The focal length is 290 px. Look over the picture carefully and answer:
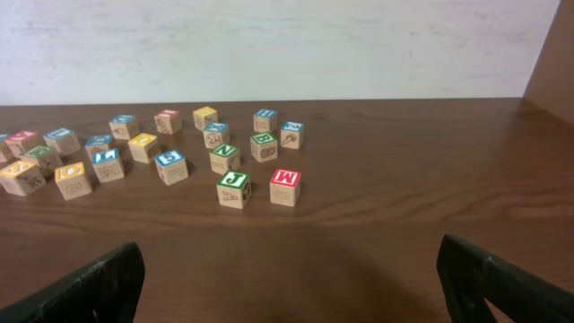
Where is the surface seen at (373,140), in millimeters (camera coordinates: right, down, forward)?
(146, -32, 474)

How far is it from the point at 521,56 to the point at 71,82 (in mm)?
918

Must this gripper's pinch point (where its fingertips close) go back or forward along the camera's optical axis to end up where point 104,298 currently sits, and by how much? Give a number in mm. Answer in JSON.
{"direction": "back", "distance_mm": 21}

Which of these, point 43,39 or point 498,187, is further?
point 43,39

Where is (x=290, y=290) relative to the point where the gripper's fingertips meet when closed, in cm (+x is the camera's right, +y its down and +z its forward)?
(0.5, 7.9, 15.9)

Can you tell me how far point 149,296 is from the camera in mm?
249

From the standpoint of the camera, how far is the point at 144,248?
292mm

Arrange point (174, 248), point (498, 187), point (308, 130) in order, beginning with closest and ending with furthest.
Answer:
1. point (174, 248)
2. point (498, 187)
3. point (308, 130)

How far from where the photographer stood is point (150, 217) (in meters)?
0.328

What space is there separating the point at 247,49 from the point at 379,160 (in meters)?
0.327

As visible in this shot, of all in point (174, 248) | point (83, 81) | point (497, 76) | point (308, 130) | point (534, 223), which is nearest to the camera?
point (174, 248)

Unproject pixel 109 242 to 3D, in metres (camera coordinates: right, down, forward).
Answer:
(-0.180, 0.085, 0.298)

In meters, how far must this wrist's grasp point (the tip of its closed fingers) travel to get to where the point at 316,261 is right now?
0.197

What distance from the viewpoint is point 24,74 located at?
21.82 inches

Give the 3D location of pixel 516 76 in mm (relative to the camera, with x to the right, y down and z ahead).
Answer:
(501, -180, 622)

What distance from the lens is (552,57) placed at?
573mm

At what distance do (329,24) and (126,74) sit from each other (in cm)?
40.4

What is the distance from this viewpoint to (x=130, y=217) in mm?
328

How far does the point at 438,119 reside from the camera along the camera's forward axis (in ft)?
1.770

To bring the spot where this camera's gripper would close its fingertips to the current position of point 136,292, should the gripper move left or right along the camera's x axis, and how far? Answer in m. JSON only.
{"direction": "left", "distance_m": 0.045}

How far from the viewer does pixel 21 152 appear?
0.414 metres

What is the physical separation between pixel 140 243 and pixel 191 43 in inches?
15.47

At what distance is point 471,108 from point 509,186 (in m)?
0.270

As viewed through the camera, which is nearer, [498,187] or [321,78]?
[498,187]

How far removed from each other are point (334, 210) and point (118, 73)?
1.639 ft

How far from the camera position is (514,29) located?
1.873ft

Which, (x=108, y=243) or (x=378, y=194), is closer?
(x=108, y=243)
